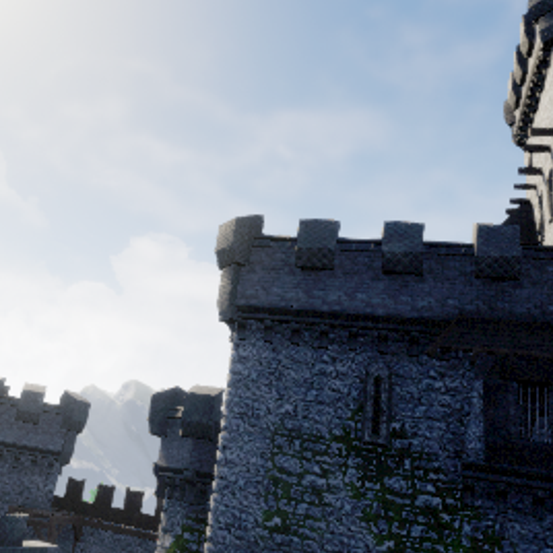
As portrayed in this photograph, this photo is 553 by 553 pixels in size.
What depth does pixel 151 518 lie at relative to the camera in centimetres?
3904

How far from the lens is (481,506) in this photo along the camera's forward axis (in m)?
22.0

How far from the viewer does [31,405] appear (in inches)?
1491

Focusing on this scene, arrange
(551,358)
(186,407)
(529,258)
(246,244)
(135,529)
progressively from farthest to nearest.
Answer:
1. (135,529)
2. (186,407)
3. (246,244)
4. (529,258)
5. (551,358)

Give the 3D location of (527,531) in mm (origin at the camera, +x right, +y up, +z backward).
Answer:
(7065, -7362, -21633)

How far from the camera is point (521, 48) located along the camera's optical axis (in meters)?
36.3

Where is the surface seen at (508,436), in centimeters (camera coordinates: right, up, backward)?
(702, -491, -2286)

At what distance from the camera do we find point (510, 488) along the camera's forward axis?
72.4 feet

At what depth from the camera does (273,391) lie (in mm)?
24115

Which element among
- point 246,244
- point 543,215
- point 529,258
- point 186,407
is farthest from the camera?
point 543,215

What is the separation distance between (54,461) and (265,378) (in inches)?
806

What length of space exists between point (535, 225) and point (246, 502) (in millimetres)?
22525

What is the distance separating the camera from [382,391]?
23.4 m

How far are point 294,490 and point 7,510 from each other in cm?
2220

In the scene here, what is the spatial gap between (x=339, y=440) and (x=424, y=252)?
7.09 meters

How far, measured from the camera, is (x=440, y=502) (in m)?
22.2

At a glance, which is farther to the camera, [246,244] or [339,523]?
[246,244]

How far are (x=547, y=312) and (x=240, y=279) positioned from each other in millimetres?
10244

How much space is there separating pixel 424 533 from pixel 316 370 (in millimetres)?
5869

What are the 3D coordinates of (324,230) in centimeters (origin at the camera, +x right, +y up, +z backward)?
(156, 179, -2472)

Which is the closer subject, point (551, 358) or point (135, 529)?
point (551, 358)

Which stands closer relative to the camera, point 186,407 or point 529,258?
point 529,258

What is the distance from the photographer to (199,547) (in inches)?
1087
